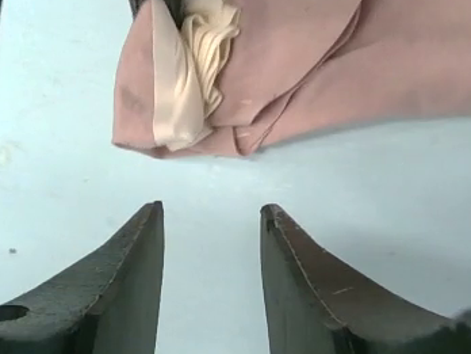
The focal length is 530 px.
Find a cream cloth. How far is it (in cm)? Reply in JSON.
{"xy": [191, 54], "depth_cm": 23.5}
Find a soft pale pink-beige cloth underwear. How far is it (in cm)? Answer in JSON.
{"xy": [393, 16], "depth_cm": 21.7}
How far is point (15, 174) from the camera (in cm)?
28.2
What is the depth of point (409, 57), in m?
0.211
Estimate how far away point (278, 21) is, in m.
0.227
